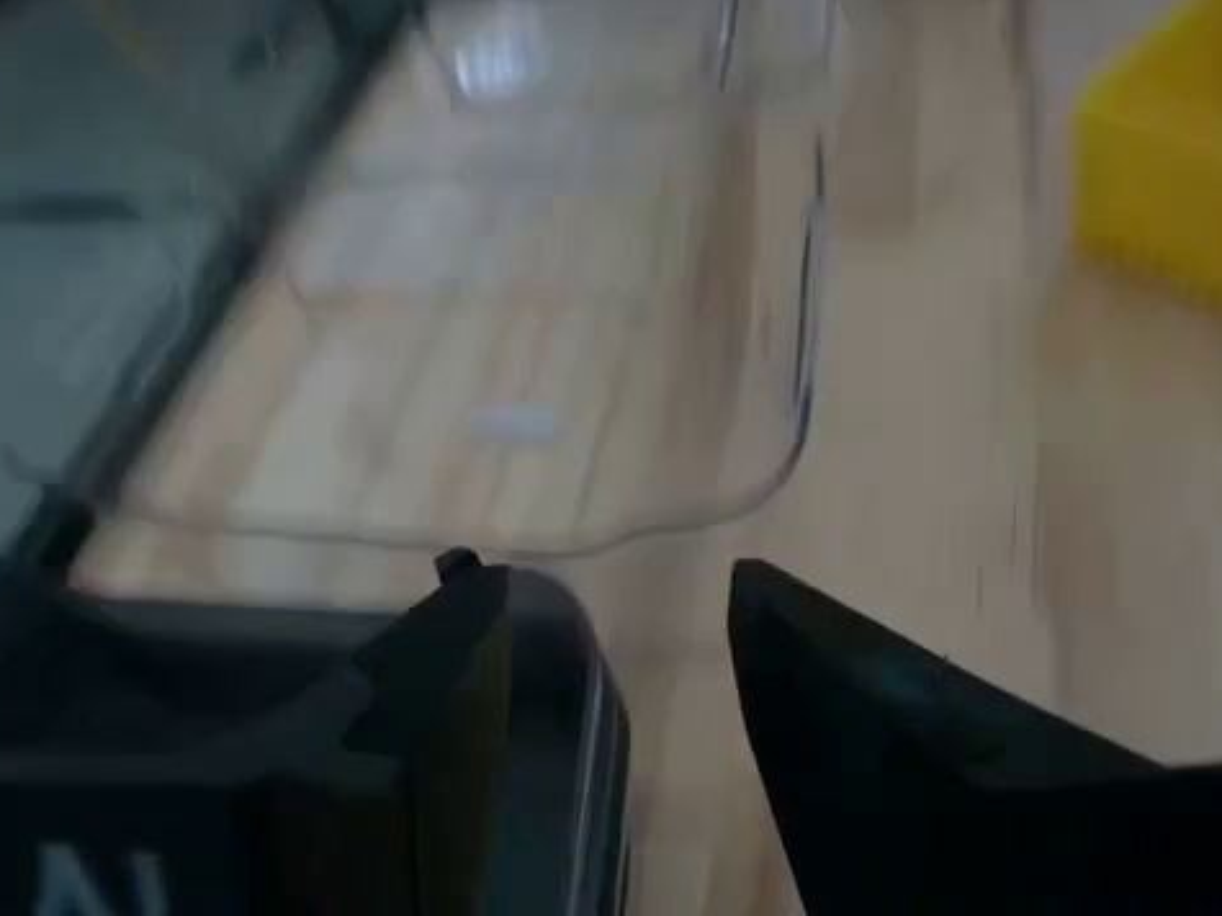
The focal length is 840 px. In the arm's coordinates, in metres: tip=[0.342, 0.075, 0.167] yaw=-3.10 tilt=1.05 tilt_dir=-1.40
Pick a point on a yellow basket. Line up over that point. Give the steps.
Yellow basket: at (1184, 165)
Spot straight below the gripper: (733, 887)
Gap right in the picture: about 0.187 m
Gap up in the picture: about 0.203 m
Picture right, in the arm's axes = (cos(yaw), sin(yaw)) = (cos(-3.10), sin(-3.10)) = (-0.999, -0.042)
Picture up, in the arm's axes = (-sin(yaw), cos(yaw)) = (0.042, -0.999)
Move = gap right * picture right + gap up * picture up = 0.187 * (-0.999, -0.042) + 0.203 * (0.042, -0.999) = (-0.178, -0.211) m
New position = tip + move = (0.342, 0.075) + (-0.178, -0.211) = (0.164, -0.136) m
Length of the move = sqrt((-0.178)^2 + (-0.211)^2) = 0.276 m
Lined up before the move (within 0.02 m)? 0.276 >= 0.02, so no
